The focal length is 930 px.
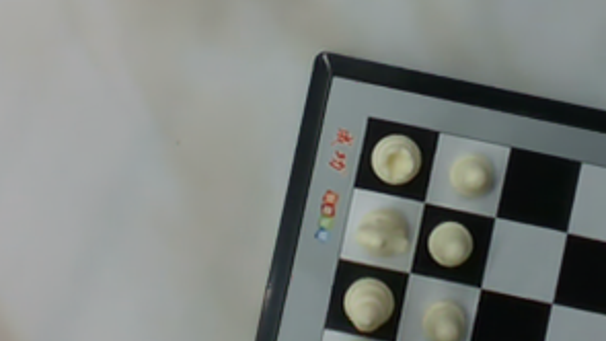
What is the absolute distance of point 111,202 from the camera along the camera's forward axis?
30.6 cm

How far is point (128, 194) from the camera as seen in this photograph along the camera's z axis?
30.5cm

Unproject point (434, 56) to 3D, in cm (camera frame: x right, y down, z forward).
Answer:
(4.2, -3.7, 29.6)

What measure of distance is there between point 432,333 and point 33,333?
5.08 inches

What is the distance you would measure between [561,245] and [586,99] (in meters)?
0.05

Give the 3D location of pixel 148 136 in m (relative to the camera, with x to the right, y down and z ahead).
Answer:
(-0.050, -0.011, 0.303)

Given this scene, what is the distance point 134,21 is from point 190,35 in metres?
0.02

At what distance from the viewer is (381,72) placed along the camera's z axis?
28.3 cm

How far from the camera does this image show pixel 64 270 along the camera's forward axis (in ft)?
1.01

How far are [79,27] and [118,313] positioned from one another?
0.305 ft

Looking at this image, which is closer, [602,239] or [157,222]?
[602,239]

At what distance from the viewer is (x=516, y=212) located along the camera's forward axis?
0.28 metres

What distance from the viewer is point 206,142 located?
302 millimetres

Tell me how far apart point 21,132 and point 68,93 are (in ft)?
0.06

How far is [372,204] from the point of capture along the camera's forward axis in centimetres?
28.5

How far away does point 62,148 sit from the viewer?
306 millimetres

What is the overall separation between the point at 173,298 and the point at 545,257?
11.9 centimetres

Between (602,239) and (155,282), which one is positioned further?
(155,282)

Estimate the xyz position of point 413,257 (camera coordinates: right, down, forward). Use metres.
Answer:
(0.034, 0.027, 0.286)

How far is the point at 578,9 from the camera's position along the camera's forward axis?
29.2 centimetres

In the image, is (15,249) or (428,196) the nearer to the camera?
(428,196)
